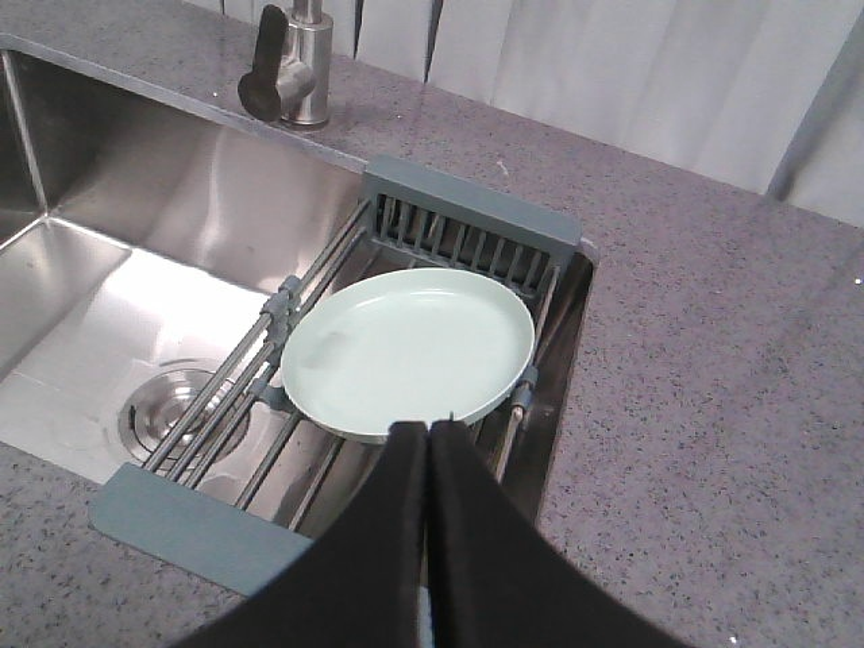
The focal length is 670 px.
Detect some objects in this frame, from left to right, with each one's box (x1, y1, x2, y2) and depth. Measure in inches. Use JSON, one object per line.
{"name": "stainless steel sink", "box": [0, 51, 593, 536], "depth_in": 27.7}
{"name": "gray dish rack", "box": [143, 157, 580, 531], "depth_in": 23.2}
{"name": "metal faucet", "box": [238, 0, 333, 126], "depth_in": 21.2}
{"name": "white oval plate", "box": [281, 269, 535, 443], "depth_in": 19.7}

